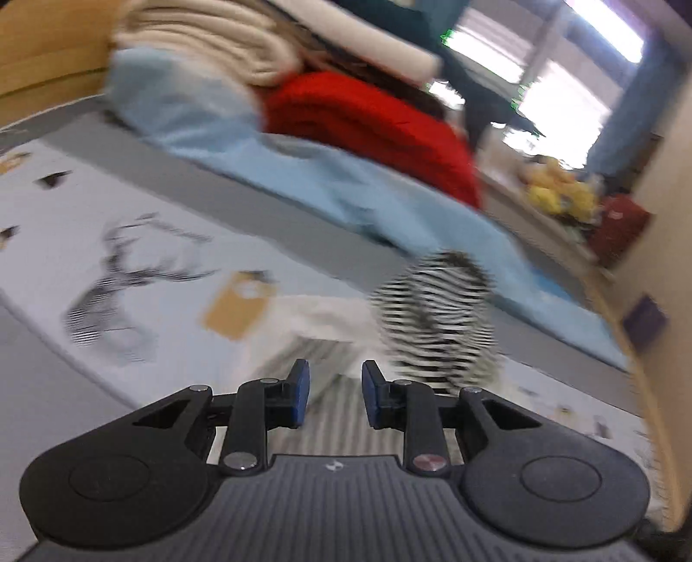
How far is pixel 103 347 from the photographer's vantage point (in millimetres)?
287

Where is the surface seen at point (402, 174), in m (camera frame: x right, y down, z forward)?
(0.142, -0.265, 0.684)

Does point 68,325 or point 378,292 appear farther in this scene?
point 378,292

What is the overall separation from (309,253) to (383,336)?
0.20m

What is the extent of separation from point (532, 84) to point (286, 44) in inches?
68.51

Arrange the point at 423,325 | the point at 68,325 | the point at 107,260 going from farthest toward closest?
the point at 423,325 > the point at 107,260 > the point at 68,325

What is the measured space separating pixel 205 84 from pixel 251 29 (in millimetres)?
197

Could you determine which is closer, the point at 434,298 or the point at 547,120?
the point at 434,298

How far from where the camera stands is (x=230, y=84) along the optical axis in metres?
0.61

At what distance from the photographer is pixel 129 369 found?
11.28 inches

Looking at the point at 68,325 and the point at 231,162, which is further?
the point at 231,162

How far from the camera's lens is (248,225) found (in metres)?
0.54

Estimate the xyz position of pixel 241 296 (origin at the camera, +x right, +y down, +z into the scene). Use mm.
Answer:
(-133, 7, 426)

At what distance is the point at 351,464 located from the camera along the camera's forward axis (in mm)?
60

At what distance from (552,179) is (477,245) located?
909 millimetres

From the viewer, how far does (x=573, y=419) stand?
50.4 centimetres

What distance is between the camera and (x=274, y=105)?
2.163 ft

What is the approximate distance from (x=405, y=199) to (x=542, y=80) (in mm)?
1765

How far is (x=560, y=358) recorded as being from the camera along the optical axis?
645 millimetres

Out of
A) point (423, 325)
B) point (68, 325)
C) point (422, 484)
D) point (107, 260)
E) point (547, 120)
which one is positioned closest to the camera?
point (422, 484)

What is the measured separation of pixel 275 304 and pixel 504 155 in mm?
1780

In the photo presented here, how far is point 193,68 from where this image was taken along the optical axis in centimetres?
55.2

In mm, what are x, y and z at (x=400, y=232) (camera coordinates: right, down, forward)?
(131, -126, 671)
